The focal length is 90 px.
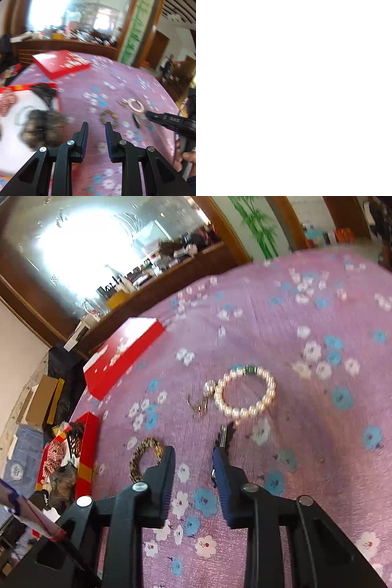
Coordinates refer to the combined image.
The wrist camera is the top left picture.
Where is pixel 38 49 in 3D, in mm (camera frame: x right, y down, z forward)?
(-566, -470, 674)

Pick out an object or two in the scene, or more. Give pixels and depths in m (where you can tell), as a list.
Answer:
- grey scrunchie (43,126): 0.148 m
- red lid (62,63): 0.372 m
- plaid scrunchie (6,102)
- leopard-print bracelet (109,119)
- wooden counter (67,44): 0.659 m

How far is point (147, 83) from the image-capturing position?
546mm

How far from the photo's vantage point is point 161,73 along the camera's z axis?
236.8 cm

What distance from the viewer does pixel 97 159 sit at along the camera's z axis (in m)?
0.168

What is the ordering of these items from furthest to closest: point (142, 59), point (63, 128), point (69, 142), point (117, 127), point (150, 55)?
point (150, 55) > point (142, 59) > point (117, 127) > point (63, 128) > point (69, 142)

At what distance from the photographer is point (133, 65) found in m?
0.905

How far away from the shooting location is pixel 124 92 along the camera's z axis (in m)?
0.385

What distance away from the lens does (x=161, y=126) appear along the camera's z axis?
0.285m

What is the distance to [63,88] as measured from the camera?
0.308 metres

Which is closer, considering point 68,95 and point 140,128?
point 140,128

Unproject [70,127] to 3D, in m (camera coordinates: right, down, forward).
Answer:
(-0.068, 0.072, 0.210)

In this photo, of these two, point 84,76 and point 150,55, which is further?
point 150,55

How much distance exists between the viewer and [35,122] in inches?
5.74

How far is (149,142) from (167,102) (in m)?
0.360

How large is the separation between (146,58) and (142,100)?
443.4 cm

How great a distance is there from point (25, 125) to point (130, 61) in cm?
105.7

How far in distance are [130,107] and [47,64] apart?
0.379 metres
